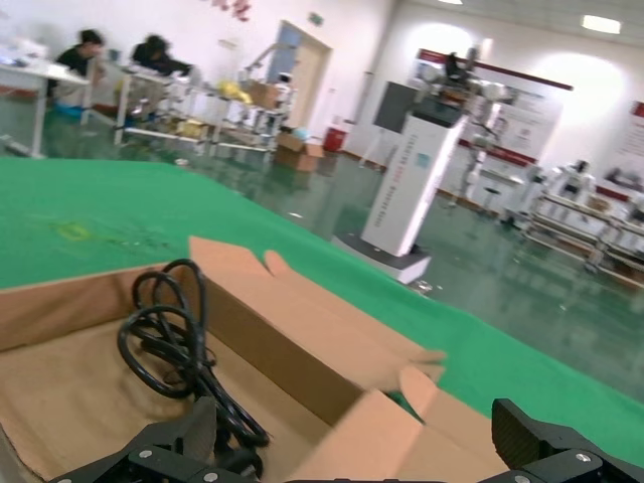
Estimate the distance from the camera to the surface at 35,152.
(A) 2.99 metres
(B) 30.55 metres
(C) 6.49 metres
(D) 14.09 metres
A
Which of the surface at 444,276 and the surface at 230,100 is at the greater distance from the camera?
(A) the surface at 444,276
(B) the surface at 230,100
B
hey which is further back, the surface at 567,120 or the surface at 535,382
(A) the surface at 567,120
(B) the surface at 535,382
A
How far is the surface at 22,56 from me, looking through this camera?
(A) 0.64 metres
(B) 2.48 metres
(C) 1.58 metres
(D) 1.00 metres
B
